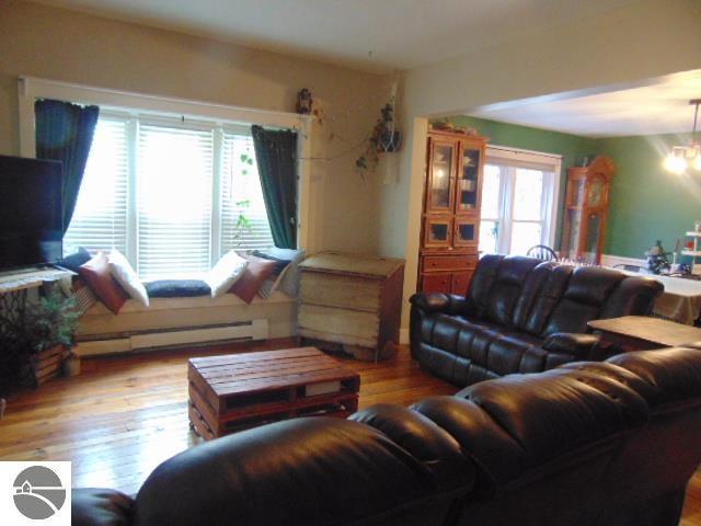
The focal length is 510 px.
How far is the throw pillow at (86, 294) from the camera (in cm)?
388.5
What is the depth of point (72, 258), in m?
3.896
